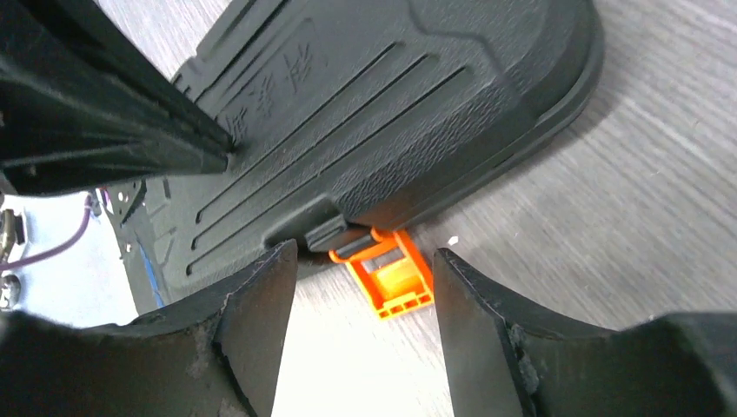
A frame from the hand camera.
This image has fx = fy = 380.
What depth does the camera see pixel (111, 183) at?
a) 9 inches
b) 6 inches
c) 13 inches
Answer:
b
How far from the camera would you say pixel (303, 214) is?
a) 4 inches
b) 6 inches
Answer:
b
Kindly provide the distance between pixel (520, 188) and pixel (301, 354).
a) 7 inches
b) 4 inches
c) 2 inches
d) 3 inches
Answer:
a
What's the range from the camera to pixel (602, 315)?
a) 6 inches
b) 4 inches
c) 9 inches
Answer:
a
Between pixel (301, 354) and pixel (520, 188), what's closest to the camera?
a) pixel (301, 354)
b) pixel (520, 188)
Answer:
b
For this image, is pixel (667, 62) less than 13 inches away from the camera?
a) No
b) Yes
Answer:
b
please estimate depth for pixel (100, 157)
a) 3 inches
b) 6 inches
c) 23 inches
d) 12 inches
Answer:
b
